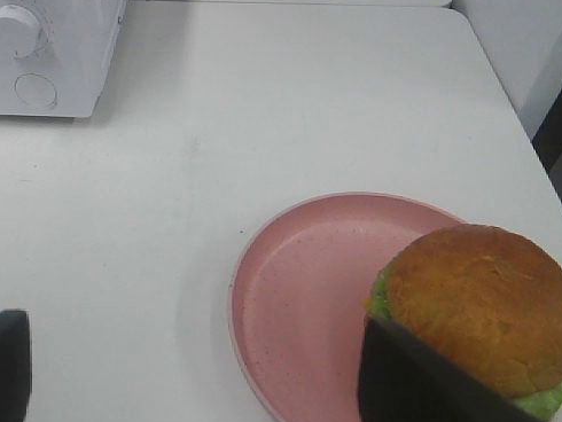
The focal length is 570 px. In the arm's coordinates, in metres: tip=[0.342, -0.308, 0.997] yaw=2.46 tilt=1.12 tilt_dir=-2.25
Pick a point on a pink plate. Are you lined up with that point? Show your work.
Pink plate: at (303, 284)
Spot straight below the gripper: below the picture
Offset right in the picture ≈ 0.081 m
Offset up in the picture ≈ 0.180 m
Picture right, in the arm's axes = (cos(yaw), sin(yaw)) = (cos(2.46), sin(2.46)) = (-0.777, 0.630)
Picture up, in the arm's axes = (-sin(yaw), cos(yaw)) = (-0.630, -0.777)
Move = offset right × picture right + offset up × picture up = 0.081 × (-0.777, 0.630) + 0.180 × (-0.630, -0.777) = (-0.176, -0.089) m
New position = tip + move = (0.342, -0.308) + (-0.176, -0.089) = (0.166, -0.397) m
Distance to move = √((-0.176)² + (-0.089)²) = 0.197 m
Lined up (within 0.02 m)? 0.197 ≥ 0.02, so no
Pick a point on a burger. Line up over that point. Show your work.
Burger: at (482, 296)
Spot straight below the gripper: below the picture
Offset right in the picture ≈ 0.143 m
Offset up in the picture ≈ 0.100 m
Picture right, in the arm's axes = (cos(yaw), sin(yaw)) = (cos(2.46), sin(2.46)) = (-0.777, 0.630)
Picture up, in the arm's axes = (-sin(yaw), cos(yaw)) = (-0.630, -0.777)
Move = offset right × picture right + offset up × picture up = 0.143 × (-0.777, 0.630) + 0.100 × (-0.630, -0.777) = (-0.174, 0.012) m
New position = tip + move = (0.342, -0.308) + (-0.174, 0.012) = (0.168, -0.296) m
Distance to move = √((-0.174)² + 0.012²) = 0.174 m
Already lined up (within 0.02 m)? 0.174 ≥ 0.02, so no
